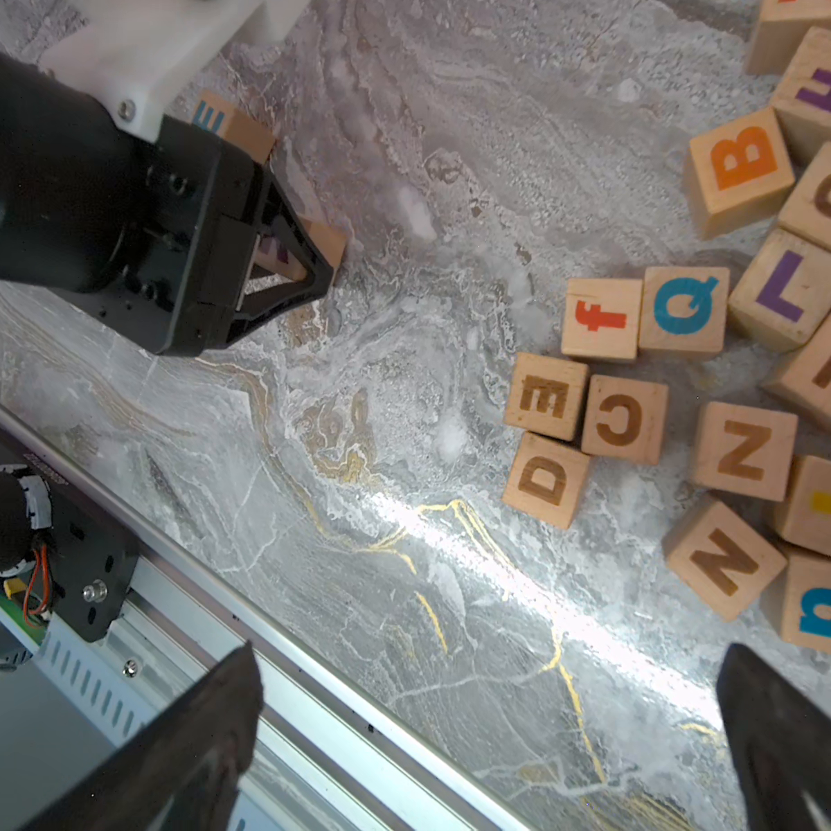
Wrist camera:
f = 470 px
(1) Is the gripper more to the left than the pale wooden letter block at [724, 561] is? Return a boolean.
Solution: True
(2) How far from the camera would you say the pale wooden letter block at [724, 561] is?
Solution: In this image, the depth of the pale wooden letter block at [724, 561] is roughly 17.1 centimeters.
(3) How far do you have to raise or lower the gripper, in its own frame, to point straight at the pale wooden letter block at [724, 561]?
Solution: For the arm to point straight at the pale wooden letter block at [724, 561], its up/down shift in gripper coordinates is 3.5 centimeters down.
